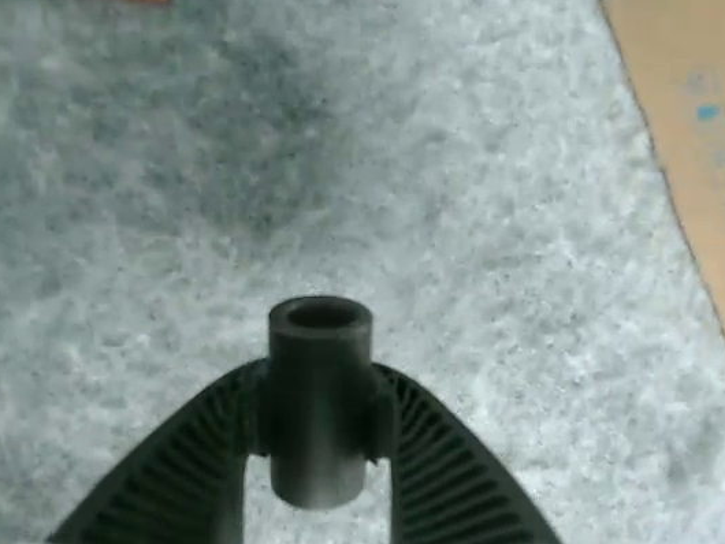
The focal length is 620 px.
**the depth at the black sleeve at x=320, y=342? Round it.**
Around 10cm.

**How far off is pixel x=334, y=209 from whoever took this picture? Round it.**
It's about 18cm away.

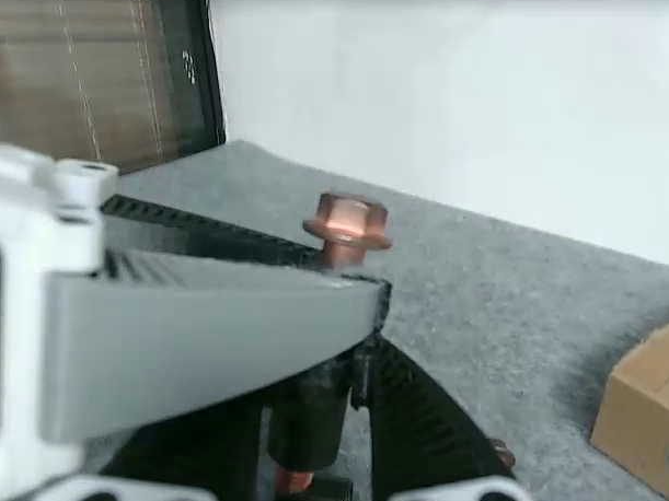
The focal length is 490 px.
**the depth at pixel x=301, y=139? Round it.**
Around 69cm.

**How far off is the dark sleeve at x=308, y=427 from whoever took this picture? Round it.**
It's about 12cm away.

